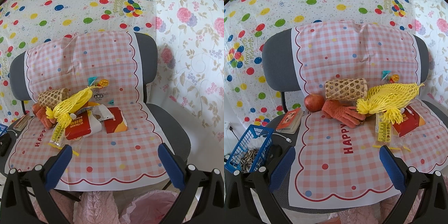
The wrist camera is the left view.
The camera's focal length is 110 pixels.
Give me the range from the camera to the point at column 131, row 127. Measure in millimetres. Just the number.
365
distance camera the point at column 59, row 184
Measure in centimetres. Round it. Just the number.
21
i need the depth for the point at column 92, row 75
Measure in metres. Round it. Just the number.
0.44
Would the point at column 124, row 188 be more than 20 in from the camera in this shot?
No.
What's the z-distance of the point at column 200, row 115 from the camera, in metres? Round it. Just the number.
0.42
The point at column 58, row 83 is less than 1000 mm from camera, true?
Yes.
